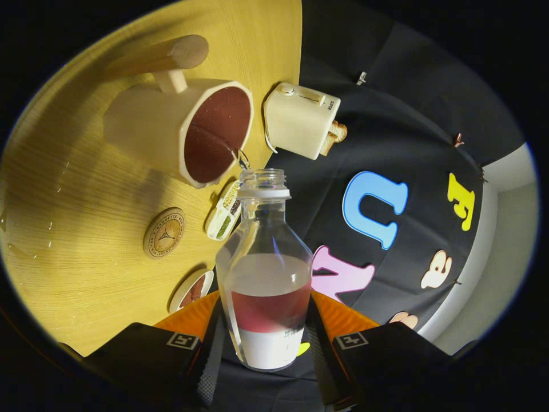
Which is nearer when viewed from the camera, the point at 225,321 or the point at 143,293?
the point at 225,321

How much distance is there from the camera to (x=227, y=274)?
9.4cm

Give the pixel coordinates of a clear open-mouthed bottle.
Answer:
(265,252)

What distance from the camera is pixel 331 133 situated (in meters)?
0.443

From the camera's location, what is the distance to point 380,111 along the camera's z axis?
2.620ft

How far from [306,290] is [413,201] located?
91.6cm

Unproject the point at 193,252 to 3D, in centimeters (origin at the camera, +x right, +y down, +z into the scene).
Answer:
(-16.1, 10.5, 33.8)

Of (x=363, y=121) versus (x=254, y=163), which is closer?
(x=254, y=163)

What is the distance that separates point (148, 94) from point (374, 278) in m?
0.902

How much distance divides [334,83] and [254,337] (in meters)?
1.219

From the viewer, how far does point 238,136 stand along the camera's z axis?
138 millimetres

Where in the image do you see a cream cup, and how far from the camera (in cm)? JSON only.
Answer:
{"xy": [156, 123], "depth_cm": 7.3}

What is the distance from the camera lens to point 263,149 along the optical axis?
1.910 ft

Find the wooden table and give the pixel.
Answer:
(70, 171)

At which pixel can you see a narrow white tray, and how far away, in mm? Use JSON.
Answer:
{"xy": [223, 213], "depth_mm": 393}

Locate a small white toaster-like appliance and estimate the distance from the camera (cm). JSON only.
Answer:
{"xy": [302, 120], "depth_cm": 38.8}

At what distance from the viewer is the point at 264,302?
0.285ft

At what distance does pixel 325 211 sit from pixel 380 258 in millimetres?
347

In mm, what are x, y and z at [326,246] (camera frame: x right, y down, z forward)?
(208, 183, 704)

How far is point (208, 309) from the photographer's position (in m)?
0.099

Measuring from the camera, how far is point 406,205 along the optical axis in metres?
0.727

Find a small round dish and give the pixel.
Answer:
(191, 290)

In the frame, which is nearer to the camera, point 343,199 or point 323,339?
point 323,339
